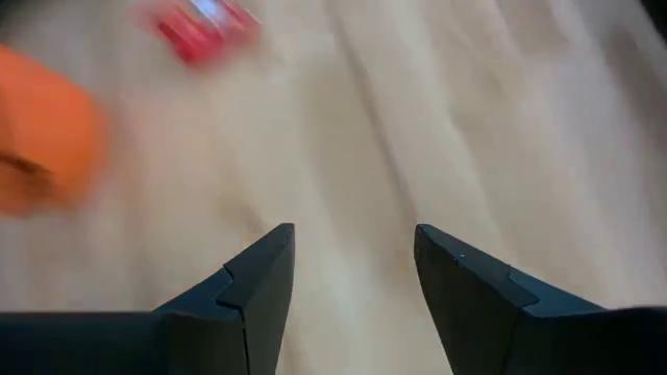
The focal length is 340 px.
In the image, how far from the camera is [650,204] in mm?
152

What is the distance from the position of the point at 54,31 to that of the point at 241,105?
0.859 feet

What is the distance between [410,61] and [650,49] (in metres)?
0.11

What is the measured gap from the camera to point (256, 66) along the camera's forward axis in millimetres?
244

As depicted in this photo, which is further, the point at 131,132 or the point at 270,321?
the point at 131,132

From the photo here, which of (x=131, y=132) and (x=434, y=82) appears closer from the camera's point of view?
(x=434, y=82)

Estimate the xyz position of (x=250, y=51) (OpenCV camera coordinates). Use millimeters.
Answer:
(-59, -98, 247)

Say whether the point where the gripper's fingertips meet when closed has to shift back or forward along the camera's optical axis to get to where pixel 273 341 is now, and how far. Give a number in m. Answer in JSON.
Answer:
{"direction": "back", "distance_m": 0.032}

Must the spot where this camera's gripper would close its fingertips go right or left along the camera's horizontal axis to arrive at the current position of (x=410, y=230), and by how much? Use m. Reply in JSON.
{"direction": "right", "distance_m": 0.034}

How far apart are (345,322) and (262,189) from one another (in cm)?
10.1

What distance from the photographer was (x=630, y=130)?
158 millimetres

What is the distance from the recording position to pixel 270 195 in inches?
8.98

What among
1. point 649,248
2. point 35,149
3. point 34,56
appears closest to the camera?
point 649,248

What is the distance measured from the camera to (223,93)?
9.95 inches

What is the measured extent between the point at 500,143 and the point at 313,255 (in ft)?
0.41

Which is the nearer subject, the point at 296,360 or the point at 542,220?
the point at 542,220

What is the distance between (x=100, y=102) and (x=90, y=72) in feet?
0.12

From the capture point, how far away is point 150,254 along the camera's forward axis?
264 millimetres

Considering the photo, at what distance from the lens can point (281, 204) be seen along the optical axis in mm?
224

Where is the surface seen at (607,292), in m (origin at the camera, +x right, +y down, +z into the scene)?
(0.128, 0.049, 0.155)

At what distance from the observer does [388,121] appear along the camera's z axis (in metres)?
0.20

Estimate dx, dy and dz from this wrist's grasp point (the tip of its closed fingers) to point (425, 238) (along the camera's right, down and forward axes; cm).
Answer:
(1.7, -0.3, -1.1)

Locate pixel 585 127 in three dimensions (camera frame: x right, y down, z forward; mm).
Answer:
(125, -29, 165)

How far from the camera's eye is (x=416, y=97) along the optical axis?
0.20m

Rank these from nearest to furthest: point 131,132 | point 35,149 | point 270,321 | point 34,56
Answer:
point 270,321 < point 35,149 < point 131,132 < point 34,56

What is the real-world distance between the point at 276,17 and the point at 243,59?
0.127ft

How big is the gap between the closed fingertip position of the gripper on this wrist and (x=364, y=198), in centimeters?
9.5
